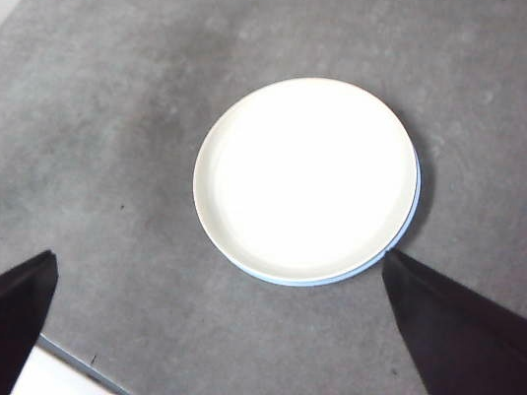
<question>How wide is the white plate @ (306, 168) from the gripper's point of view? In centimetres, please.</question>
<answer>Best guess: 20.9 centimetres.</answer>
